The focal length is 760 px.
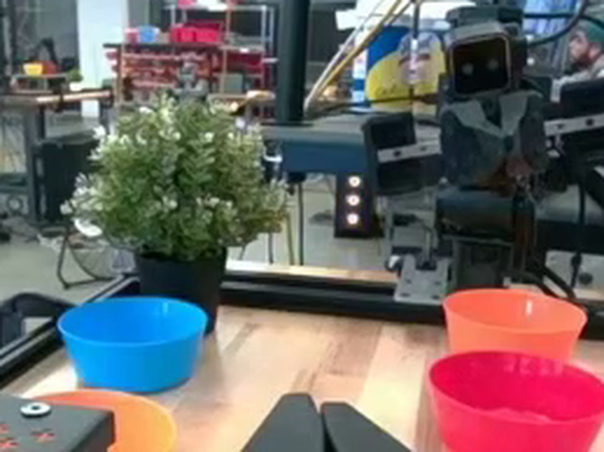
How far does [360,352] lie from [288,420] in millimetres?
597

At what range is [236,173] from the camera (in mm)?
778

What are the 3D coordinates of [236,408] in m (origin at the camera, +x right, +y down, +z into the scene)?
(-0.052, 0.145, 0.583)

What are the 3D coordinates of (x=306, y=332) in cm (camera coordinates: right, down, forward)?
(0.4, 10.4, 72.6)

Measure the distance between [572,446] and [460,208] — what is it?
29.1cm

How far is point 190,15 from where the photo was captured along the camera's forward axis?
11.148 feet

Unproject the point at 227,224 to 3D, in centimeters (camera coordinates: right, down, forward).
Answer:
(-7.7, 0.0, 77.4)

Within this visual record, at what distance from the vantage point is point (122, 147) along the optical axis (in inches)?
30.36

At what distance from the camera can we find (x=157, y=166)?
758mm

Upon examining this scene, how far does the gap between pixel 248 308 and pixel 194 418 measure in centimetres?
27.1

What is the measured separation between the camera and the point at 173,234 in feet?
2.499

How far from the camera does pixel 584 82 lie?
57.6 centimetres

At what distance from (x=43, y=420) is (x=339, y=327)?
51.5 cm

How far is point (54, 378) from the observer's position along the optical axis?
24.74 inches

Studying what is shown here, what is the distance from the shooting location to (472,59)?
54.8cm

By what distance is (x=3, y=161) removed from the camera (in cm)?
338.5

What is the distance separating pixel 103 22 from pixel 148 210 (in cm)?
326.5
